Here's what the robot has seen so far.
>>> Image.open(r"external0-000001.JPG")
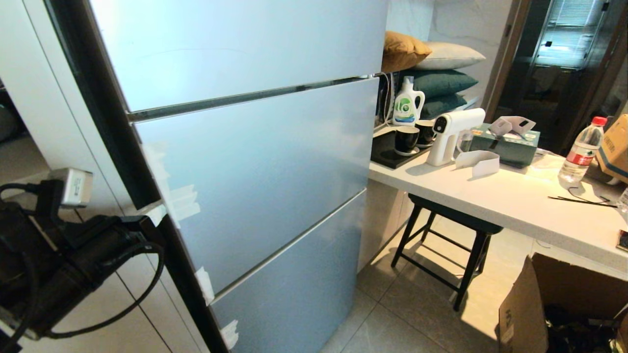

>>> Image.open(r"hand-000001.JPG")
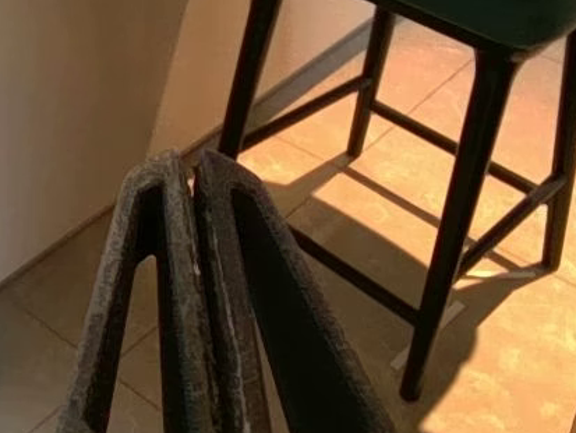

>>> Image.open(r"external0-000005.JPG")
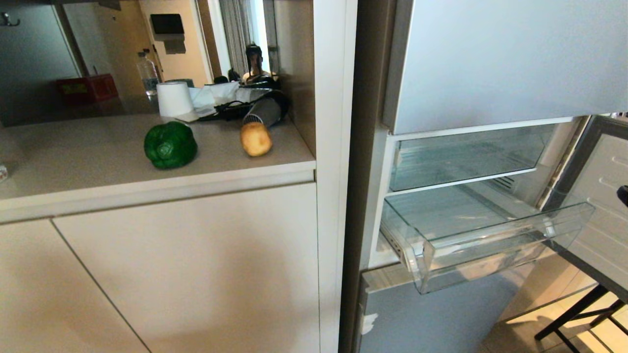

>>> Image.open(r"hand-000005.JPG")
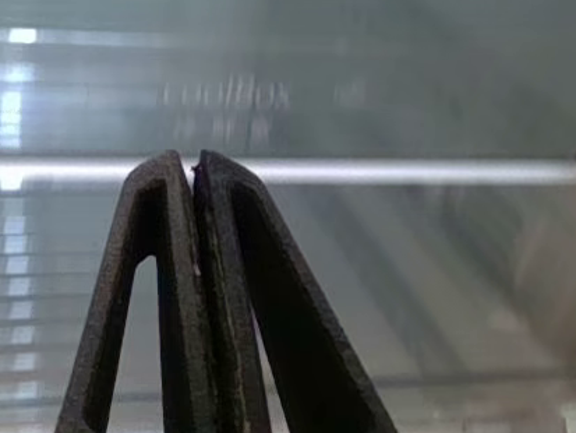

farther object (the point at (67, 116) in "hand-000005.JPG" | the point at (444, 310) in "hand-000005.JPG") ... The point at (444, 310) in "hand-000005.JPG".
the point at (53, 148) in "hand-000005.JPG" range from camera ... 402 mm.
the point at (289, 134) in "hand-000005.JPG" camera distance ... 444 mm.
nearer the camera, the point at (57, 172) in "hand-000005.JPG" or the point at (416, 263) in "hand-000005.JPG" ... The point at (57, 172) in "hand-000005.JPG".
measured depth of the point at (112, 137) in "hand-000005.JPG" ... 409 mm.
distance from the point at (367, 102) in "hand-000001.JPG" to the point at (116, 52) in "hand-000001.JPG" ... 495 mm.
